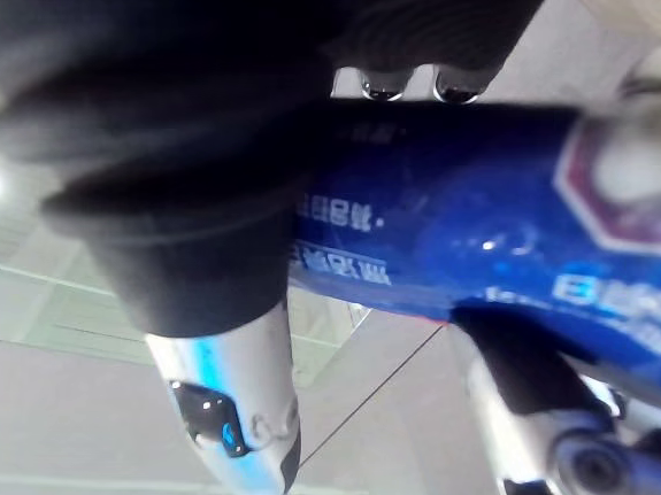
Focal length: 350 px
distance camera the point at (x=256, y=273)
I need it in centimeters. Number only. 7.1
How far away from the viewer does the point at (x=48, y=145) sit (centimeters)? Number only. 5.3
How far into the scene is the point at (x=90, y=31), counting from the camera (centimeters)? Number only. 4.3
how far apart the point at (x=632, y=458) and the point at (x=198, y=278)
I need it in centimeters. Number only. 9.4
The point at (x=48, y=145) to the point at (x=415, y=169), how far (centimeters)? Number only. 6.7
distance from camera to the point at (x=198, y=278) (centimeters)? Number only. 6.6
In this picture, how far from the camera is the point at (x=373, y=40) (centimeters)? Number only. 6.9
